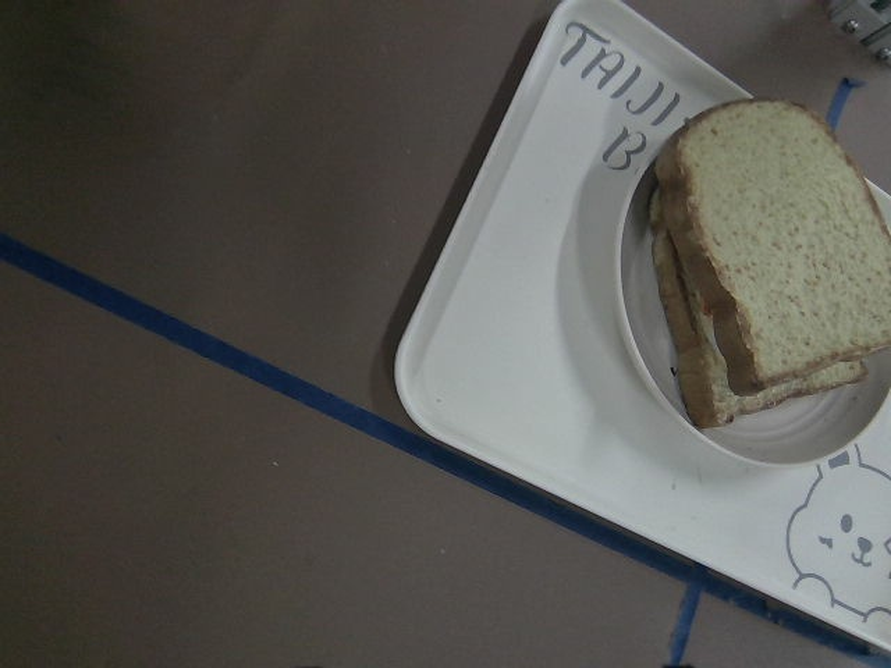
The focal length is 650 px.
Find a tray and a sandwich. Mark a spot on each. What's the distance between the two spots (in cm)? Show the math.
Tray: at (501, 363), depth ≈ 32.9 cm
Sandwich: at (771, 251), depth ≈ 31.5 cm
Gap in the image plane ≈ 14.2 cm
Depth gap = 32.9 - 31.5 = 1.4 cm
Distance = √(gap in the image plane² + depth gap²) = √(14.2² + 1.4²) = 14.3 cm
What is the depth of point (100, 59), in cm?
28.9
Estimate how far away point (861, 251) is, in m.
0.328
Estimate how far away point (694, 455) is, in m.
0.358
